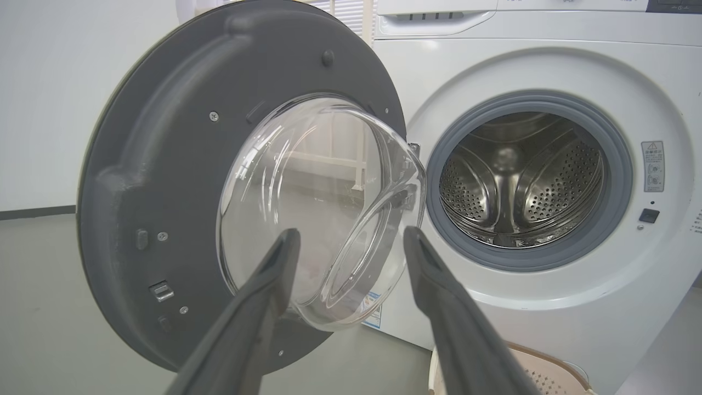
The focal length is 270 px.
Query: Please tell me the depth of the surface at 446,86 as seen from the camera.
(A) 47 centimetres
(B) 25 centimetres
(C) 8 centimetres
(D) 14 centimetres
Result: (A)
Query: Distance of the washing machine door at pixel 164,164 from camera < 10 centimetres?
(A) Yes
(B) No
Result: (B)
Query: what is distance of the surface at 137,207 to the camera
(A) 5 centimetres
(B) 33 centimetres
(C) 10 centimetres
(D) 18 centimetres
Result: (D)
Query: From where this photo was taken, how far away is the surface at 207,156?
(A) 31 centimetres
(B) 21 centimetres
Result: (B)
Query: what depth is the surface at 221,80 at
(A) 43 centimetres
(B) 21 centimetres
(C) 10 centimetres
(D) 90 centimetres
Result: (B)
